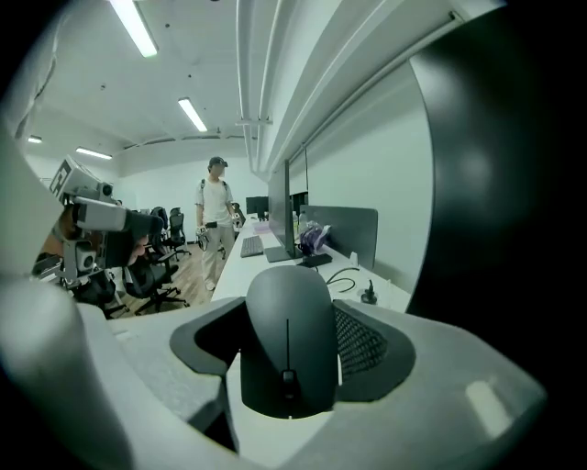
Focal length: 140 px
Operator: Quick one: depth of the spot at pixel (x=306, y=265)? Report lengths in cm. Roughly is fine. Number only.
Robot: 60
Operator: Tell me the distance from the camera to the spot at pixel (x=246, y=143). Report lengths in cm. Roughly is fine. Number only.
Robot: 216
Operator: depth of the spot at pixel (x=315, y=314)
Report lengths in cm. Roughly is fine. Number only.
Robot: 8
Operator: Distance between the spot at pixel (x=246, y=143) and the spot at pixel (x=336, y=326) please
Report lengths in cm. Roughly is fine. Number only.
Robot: 280
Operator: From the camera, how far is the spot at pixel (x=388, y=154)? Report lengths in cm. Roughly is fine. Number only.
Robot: 58
